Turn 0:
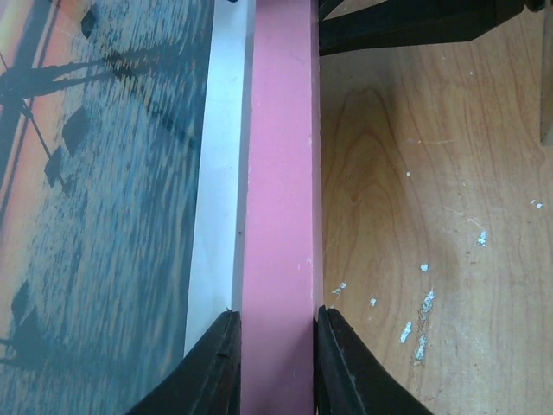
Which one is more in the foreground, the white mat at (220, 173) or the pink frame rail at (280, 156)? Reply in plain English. The pink frame rail, by the look of it.
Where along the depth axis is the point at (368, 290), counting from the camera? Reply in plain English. 0.16 m from the camera.
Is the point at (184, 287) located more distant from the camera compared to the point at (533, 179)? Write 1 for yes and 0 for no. 0
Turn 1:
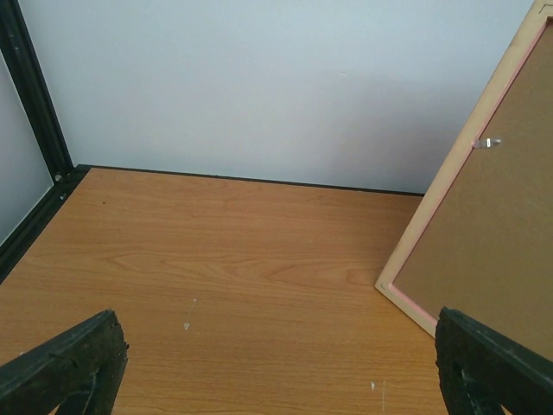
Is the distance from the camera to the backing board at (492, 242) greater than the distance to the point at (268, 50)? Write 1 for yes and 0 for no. 0
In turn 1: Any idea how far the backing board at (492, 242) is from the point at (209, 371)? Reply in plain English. Roughly 0.30 m.
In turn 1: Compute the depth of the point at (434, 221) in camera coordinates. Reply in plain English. I'd say 0.36 m.
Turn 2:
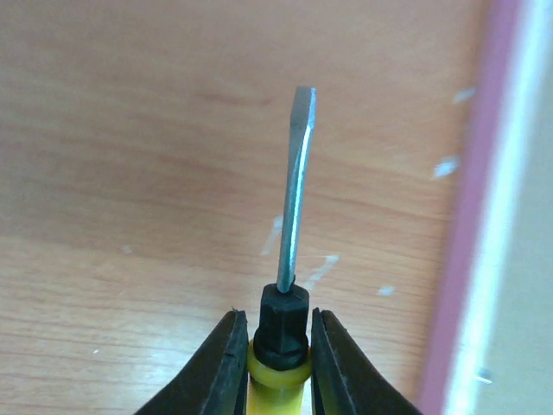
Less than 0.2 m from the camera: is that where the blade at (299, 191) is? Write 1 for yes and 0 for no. 1
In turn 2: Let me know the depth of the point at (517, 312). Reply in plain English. Close to 0.19 m.
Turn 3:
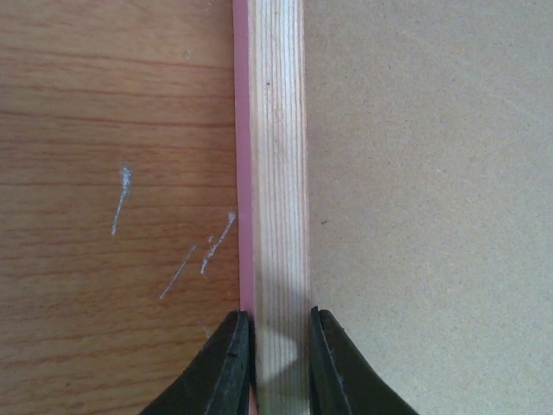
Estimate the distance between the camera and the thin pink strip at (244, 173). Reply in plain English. It's 0.09 m away.
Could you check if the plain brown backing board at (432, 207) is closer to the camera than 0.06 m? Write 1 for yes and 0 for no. 0
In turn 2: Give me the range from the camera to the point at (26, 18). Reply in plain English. The depth is 0.13 m.
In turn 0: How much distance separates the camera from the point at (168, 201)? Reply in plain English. Somewhere near 0.15 m.
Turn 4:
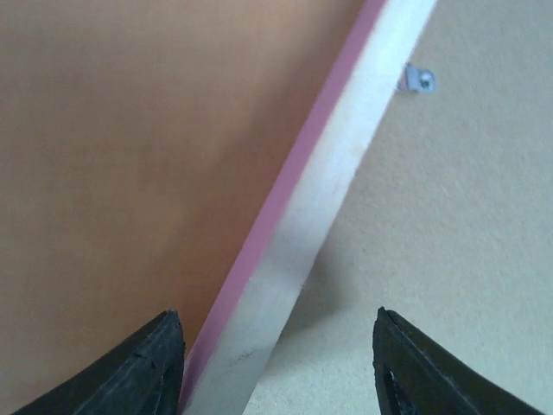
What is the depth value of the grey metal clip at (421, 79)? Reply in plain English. 0.12 m or so.
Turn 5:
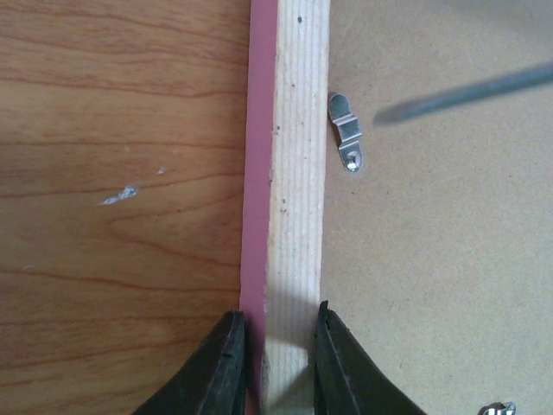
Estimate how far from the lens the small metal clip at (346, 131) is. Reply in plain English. That's 0.10 m.
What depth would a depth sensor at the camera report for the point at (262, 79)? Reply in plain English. Close to 0.09 m.
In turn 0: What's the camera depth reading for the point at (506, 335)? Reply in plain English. Looks like 0.15 m.
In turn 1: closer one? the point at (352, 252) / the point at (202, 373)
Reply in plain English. The nearer one is the point at (202, 373).
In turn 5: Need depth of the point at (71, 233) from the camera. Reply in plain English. I'd estimate 0.08 m.
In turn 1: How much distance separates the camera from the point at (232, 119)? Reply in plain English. The camera is 0.55 m from the point at (232, 119).
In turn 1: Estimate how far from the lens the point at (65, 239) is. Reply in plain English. Roughly 0.45 m from the viewpoint.
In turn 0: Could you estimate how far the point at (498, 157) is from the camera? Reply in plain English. It's roughly 0.17 m from the lens.
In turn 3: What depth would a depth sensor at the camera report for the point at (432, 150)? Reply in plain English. Around 0.12 m.
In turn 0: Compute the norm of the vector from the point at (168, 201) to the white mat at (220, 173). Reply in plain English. Around 0.03 m.
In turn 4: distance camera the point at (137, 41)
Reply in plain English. 0.09 m from the camera.
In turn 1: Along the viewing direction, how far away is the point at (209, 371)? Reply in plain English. Roughly 0.34 m.
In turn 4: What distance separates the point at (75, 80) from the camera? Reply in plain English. It's about 0.09 m away.
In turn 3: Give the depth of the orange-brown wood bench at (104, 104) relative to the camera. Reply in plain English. I'd estimate 0.09 m.
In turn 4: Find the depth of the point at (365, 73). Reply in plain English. About 0.09 m from the camera.
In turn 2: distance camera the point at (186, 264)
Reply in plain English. The camera is 0.15 m from the point at (186, 264).
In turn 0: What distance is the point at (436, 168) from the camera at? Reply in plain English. Somewhere near 0.17 m.
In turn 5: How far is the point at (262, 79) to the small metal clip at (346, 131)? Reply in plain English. My estimate is 0.03 m.
